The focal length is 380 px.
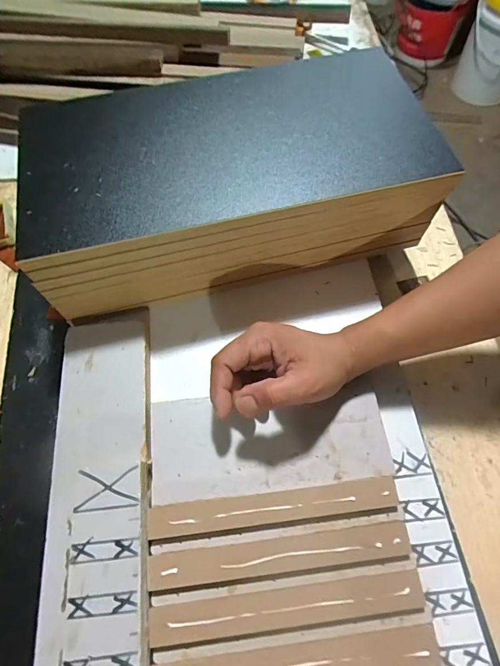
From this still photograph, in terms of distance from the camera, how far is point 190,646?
249 millimetres

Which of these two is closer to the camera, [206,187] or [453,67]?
[206,187]

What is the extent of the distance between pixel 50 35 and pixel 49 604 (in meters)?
0.594

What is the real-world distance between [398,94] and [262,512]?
1.259 feet

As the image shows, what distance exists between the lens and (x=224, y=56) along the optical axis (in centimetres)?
50.0

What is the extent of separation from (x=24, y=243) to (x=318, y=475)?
28.8cm

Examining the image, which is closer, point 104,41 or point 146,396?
point 146,396

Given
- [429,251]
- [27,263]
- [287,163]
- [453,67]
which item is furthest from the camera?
[453,67]

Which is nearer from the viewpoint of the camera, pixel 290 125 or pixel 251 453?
pixel 251 453

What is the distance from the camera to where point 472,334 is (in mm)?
292

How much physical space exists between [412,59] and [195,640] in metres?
2.360

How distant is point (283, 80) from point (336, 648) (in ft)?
1.509

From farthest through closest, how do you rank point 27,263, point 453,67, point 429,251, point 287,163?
point 453,67, point 429,251, point 287,163, point 27,263

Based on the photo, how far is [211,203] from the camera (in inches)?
12.01

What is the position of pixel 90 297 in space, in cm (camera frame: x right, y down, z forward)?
(-14.0, -3.2, 33.7)

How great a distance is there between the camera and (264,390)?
0.266 metres

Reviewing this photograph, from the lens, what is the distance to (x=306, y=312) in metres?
0.379

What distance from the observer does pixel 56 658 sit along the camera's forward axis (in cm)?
23.7

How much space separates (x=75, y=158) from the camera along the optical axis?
326 millimetres

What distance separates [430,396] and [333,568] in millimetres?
179

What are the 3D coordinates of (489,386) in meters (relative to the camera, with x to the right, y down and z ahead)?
(0.226, 0.051, 0.361)

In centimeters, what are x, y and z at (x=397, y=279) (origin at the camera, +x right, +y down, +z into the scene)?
(16.0, -5.9, 41.5)

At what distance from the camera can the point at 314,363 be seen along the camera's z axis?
0.280 metres
